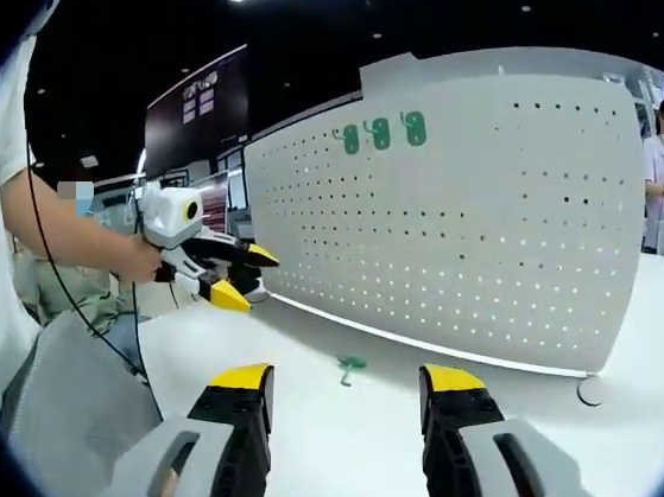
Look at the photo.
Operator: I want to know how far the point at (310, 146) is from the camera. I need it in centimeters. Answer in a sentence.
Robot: In camera coordinates, the point at (310, 146) has a depth of 40.0 cm.
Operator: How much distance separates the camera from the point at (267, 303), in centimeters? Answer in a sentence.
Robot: From the viewpoint of this photo, the point at (267, 303) is 57.1 cm away.
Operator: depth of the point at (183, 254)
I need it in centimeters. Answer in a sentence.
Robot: The point at (183, 254) sits 27.2 cm from the camera.
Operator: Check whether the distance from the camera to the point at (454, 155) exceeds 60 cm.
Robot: no
